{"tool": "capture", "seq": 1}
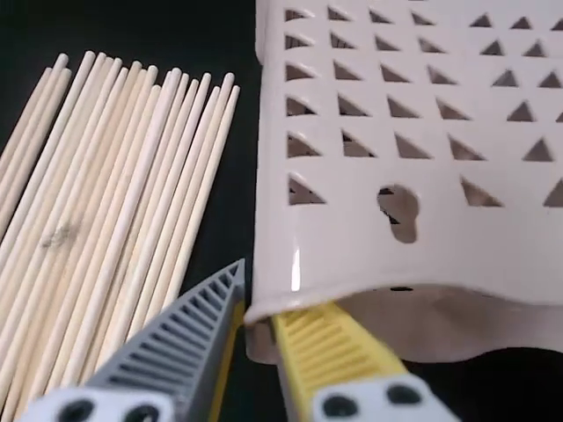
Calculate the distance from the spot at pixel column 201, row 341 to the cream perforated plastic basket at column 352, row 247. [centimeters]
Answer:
5.2 cm
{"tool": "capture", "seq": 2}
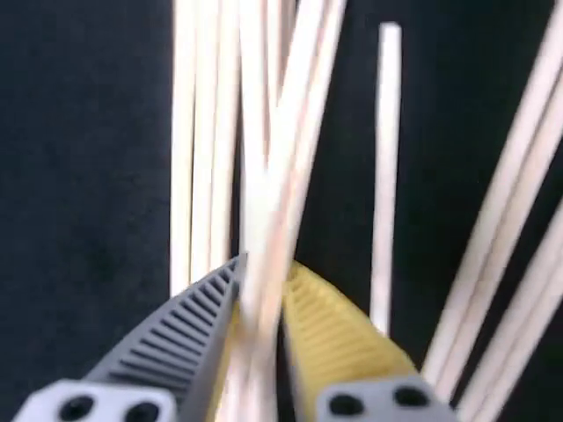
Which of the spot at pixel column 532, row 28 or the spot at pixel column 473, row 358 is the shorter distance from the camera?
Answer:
The spot at pixel column 532, row 28
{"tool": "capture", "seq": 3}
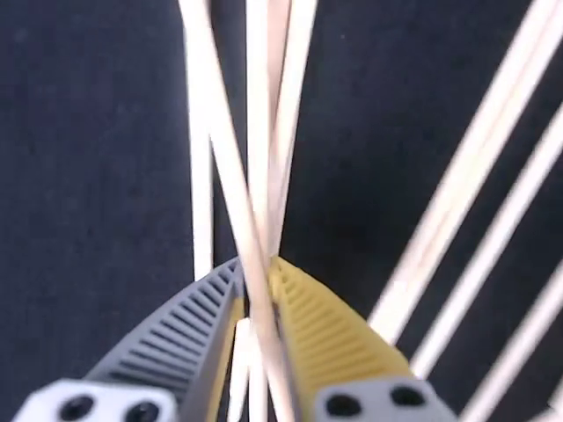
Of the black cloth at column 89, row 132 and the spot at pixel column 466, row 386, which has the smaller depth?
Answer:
The black cloth at column 89, row 132
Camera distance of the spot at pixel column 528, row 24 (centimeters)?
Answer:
10.4 cm
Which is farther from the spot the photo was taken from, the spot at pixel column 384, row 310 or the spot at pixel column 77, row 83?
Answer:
The spot at pixel column 384, row 310
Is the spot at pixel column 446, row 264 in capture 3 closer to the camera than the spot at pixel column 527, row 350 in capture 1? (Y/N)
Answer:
Y
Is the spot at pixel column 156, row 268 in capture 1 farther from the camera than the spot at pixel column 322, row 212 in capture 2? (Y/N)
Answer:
Y
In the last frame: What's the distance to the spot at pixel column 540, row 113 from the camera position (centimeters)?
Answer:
11.4 cm
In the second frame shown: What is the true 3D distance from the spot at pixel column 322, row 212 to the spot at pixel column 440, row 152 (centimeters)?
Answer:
3.5 cm
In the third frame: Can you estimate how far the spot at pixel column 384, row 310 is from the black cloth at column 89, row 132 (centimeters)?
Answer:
11.3 cm
